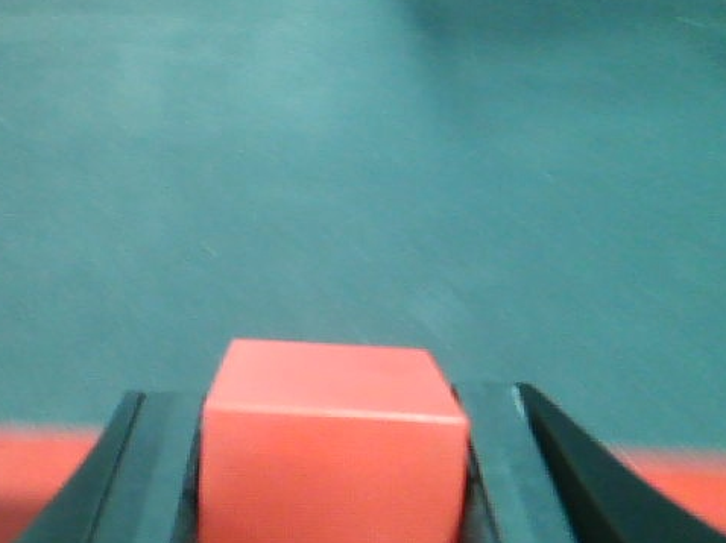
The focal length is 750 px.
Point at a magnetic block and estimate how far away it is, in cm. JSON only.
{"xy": [334, 445], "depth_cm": 9.1}
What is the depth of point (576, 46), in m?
0.74
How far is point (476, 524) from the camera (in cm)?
9.8
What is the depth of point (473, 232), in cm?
51.6
